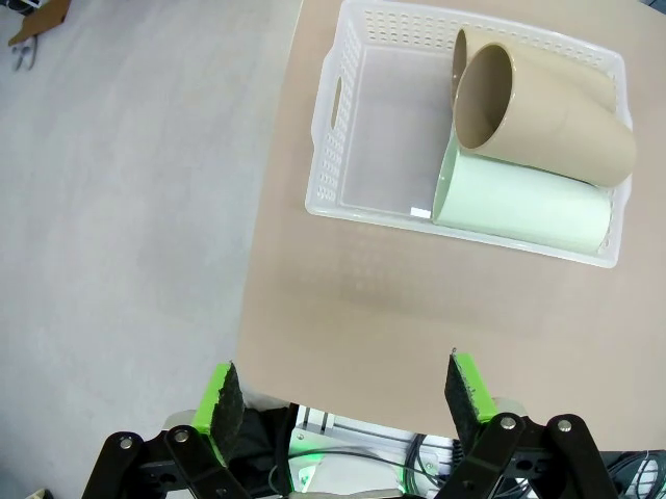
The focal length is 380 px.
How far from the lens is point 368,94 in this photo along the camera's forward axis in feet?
1.253

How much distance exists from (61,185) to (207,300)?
1077 millimetres

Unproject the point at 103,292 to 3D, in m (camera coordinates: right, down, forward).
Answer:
(-1.079, 0.177, 1.546)

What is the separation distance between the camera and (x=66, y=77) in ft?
5.164

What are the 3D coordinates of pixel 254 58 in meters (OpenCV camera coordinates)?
(-0.316, -0.794, 1.361)

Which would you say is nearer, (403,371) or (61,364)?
(403,371)

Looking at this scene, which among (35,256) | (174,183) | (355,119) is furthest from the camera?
(35,256)

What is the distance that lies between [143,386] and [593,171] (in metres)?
1.813

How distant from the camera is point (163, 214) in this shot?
1464 mm

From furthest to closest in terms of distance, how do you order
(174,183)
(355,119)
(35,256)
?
1. (35,256)
2. (174,183)
3. (355,119)

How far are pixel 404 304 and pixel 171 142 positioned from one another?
1.406 m

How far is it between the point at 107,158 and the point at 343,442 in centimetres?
164.0

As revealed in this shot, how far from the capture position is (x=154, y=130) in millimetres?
1464

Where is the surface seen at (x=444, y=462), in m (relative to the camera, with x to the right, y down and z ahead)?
(0.173, 0.319, 0.503)

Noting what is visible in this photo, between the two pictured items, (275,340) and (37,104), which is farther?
(37,104)

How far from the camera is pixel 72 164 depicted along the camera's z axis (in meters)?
1.571

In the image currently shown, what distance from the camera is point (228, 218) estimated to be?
4.610 feet

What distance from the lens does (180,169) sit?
1.442 metres

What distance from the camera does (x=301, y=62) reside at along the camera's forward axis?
0.396m

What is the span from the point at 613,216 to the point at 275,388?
40.4 cm

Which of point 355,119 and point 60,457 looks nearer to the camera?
point 355,119

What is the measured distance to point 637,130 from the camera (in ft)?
1.045

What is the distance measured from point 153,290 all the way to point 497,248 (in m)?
1.473
